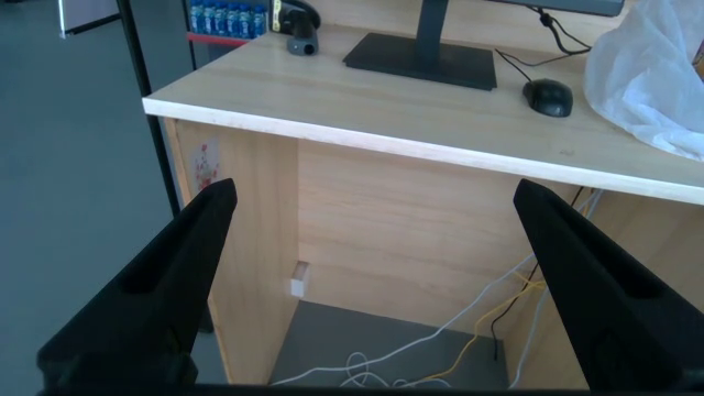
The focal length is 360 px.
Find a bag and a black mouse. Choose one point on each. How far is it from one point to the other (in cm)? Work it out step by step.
Bag: pixel (644, 86), depth ~ 41.2 cm
Black mouse: pixel (546, 92), depth ~ 44.3 cm
Difference in the image plane ~ 9.8 cm
Depth difference = 44.3 - 41.2 = 3.1 cm
Total distance = sqrt(difference in the image plane**2 + depth difference**2) = sqrt(9.8**2 + 3.1**2) = 10.3 cm
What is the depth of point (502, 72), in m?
0.554
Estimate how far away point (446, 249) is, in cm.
99.7
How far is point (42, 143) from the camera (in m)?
1.967
